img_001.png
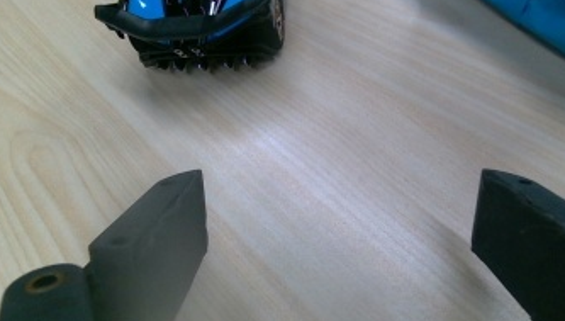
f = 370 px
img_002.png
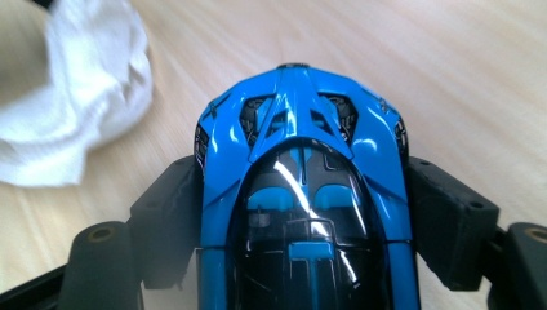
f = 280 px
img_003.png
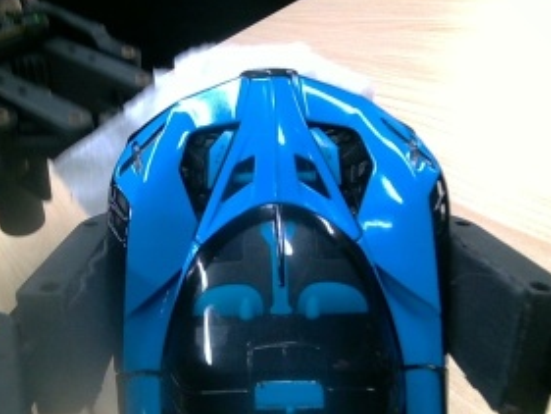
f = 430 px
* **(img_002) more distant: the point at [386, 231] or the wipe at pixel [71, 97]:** the wipe at pixel [71, 97]
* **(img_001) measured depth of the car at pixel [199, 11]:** 14.5 cm
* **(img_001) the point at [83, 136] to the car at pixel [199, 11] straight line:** 7.0 cm
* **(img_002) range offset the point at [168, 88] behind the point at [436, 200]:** 9.2 cm
